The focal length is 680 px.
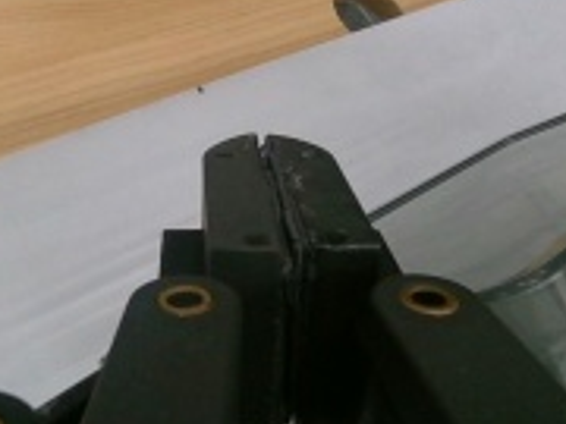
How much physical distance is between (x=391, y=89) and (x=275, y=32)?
6.8 cm

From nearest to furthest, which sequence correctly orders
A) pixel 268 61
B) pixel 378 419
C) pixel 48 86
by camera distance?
pixel 378 419
pixel 48 86
pixel 268 61

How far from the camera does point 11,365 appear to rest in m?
0.206

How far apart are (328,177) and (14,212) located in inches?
6.39

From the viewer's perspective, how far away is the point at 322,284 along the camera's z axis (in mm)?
82

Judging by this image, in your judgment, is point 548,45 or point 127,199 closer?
point 127,199

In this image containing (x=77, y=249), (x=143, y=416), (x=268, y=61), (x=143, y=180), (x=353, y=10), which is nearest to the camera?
(x=143, y=416)

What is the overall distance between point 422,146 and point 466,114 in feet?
0.135

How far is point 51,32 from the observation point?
0.966 feet

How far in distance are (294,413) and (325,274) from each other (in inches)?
0.76

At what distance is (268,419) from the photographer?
0.277 feet

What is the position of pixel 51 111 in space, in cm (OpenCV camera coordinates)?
(-9.8, -4.2, 27.7)

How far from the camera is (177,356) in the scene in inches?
2.54

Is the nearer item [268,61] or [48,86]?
[48,86]

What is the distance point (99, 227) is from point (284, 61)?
0.423 ft

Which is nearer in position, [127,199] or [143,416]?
[143,416]

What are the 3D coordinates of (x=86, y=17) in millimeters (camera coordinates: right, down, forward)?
(-92, -91, 307)

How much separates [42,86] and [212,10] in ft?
0.347

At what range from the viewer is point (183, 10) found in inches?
13.27

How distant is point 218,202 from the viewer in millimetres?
92

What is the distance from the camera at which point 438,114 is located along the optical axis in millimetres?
351

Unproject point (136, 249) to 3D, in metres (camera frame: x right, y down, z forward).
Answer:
(-0.053, 0.014, 0.243)

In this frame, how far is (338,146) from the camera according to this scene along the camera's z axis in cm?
30.9
